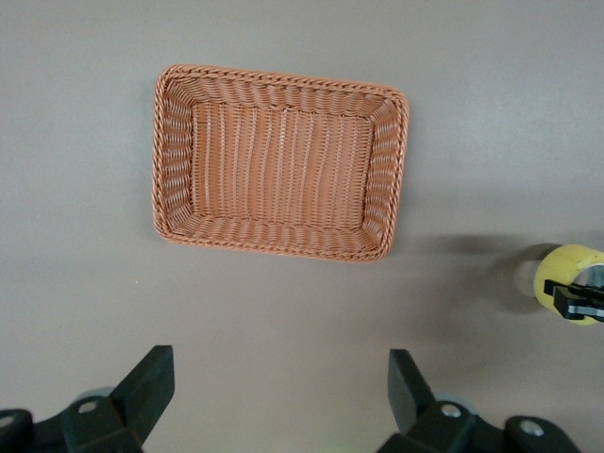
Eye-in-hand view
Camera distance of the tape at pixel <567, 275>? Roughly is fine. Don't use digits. Fifty-two centimetres.
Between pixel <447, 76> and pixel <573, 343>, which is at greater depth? Pixel <573, 343>.
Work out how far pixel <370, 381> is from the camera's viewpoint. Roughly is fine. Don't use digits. Sixty-four centimetres.
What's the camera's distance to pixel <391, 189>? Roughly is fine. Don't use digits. Fifty-one centimetres.
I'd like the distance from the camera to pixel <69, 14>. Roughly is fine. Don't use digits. Fifty-two centimetres.
